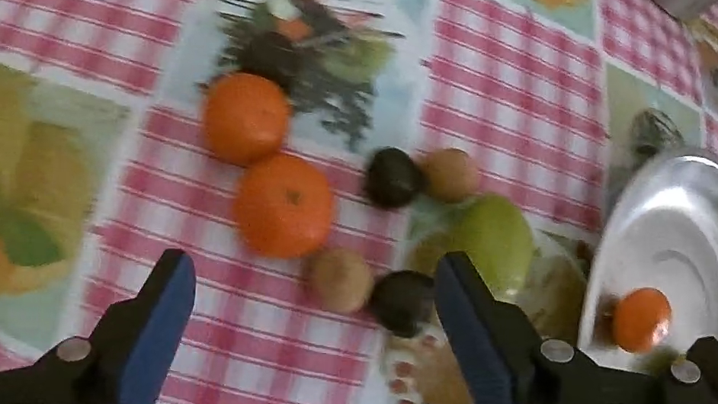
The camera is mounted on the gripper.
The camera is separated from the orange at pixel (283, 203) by 164 millimetres.
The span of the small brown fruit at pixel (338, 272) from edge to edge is 26 millimetres.
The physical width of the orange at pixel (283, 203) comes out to 37 millimetres.
